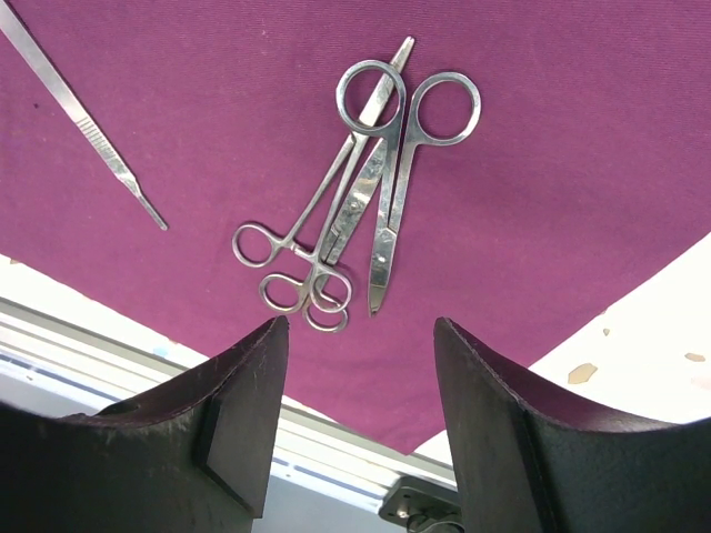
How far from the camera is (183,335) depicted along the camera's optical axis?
29.8cm

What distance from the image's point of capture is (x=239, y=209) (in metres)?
0.221

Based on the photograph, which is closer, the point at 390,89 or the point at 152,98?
the point at 390,89

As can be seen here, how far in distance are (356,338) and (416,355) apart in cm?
3.7

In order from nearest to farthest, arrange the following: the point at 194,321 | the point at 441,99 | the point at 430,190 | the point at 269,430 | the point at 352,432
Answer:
the point at 269,430, the point at 441,99, the point at 430,190, the point at 194,321, the point at 352,432

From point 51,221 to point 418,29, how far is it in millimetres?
237

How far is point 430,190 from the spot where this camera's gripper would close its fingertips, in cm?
7.5

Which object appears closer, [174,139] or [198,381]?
[198,381]

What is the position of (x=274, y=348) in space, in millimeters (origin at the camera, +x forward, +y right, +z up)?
(126, -26, -22)

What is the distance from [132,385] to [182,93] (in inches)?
10.46

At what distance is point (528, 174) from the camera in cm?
17.8

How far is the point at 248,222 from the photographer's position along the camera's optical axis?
224 millimetres

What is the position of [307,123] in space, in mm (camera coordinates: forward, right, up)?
(185, -24, 64)

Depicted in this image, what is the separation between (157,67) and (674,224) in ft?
0.743

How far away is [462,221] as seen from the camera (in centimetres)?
19.7

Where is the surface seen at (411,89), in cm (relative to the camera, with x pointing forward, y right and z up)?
(16.7, 1.8, 7.1)

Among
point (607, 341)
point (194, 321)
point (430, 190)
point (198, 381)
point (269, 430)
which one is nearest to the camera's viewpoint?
point (198, 381)

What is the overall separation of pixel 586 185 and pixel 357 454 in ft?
0.868

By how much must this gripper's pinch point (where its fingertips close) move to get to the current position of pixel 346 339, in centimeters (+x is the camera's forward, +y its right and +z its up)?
(11.3, -1.0, -2.2)

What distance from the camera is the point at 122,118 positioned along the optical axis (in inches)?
8.01

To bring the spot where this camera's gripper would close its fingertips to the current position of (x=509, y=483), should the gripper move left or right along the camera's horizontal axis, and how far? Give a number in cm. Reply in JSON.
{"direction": "right", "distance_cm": 2.6}

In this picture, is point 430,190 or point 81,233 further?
point 81,233

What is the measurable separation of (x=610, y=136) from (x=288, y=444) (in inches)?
12.42

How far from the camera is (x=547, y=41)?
148 mm

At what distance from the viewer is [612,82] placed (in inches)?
5.95

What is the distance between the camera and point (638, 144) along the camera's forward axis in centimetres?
16.2

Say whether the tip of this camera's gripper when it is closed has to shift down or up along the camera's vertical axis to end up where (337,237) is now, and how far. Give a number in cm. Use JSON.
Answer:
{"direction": "up", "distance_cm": 3.6}
